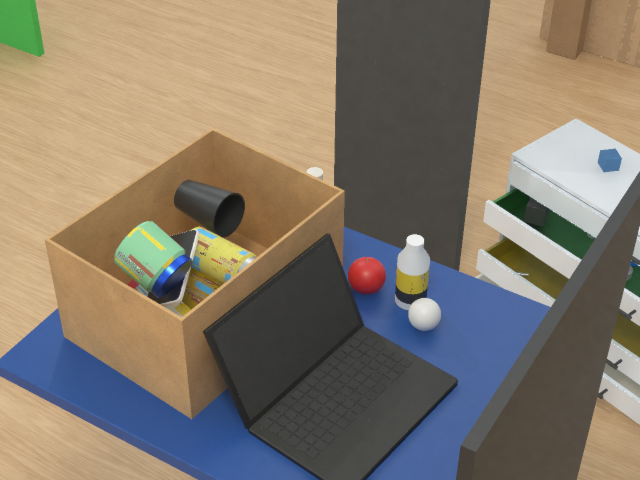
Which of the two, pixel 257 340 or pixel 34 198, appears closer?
pixel 257 340

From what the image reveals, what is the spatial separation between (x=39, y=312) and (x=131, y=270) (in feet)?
4.95

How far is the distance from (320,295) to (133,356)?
1.055 ft

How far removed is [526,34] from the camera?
4362mm

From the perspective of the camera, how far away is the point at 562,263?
9.426 feet

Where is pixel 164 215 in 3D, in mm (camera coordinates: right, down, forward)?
(-280, -44, 2014)

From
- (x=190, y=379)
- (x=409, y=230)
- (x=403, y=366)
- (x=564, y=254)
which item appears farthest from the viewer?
(x=409, y=230)

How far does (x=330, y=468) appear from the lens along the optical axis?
5.593 ft

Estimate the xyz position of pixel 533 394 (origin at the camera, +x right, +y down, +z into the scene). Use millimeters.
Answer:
(289, 209, 1514)

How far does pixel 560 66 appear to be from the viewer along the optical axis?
4183mm

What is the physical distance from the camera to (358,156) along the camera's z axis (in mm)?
3154

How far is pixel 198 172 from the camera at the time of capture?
6.705 ft

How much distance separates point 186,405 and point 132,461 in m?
1.05

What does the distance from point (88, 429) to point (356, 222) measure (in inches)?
39.15

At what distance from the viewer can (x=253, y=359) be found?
5.786 feet

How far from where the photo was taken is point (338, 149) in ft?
10.43

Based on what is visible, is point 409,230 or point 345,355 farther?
point 409,230

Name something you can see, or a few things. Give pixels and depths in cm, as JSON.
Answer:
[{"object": "bottle", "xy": [412, 272], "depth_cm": 193.0}, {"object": "cup", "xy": [210, 206], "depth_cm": 189.4}]
